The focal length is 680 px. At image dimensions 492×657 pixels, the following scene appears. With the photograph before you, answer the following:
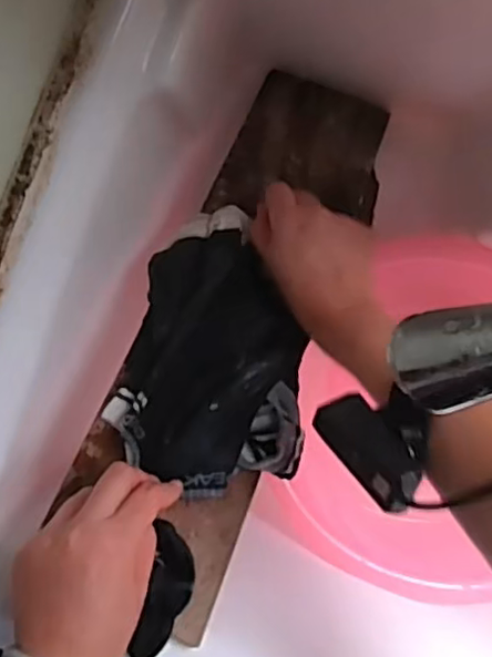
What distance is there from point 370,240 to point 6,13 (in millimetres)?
312

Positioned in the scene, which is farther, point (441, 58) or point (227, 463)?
point (441, 58)

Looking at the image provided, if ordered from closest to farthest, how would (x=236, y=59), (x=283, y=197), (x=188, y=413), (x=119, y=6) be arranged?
(x=119, y=6)
(x=188, y=413)
(x=283, y=197)
(x=236, y=59)

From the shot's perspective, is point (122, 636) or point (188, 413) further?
point (188, 413)

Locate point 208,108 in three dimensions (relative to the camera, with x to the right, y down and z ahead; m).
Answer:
(-0.035, -0.210, 0.628)

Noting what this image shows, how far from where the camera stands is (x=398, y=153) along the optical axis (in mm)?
694

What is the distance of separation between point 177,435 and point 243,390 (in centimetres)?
5.8

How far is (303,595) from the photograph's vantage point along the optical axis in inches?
22.58

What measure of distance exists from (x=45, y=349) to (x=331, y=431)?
20.5cm

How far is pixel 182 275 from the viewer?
0.557 m

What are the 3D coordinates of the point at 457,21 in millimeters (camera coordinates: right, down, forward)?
(177, -260, 570)

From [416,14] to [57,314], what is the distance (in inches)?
15.71

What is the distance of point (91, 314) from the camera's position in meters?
0.555

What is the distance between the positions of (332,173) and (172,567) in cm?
36.7

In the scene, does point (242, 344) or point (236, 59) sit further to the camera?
point (236, 59)

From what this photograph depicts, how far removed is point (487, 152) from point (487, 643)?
39.9 centimetres

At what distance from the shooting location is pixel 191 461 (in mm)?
499

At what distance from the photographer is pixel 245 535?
0.623 meters

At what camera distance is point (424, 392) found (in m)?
0.239

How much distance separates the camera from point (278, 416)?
521 millimetres

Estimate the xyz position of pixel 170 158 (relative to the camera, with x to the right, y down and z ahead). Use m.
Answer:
(-0.069, -0.155, 0.602)

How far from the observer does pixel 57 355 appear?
505 millimetres

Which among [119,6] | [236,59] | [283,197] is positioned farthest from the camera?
[236,59]
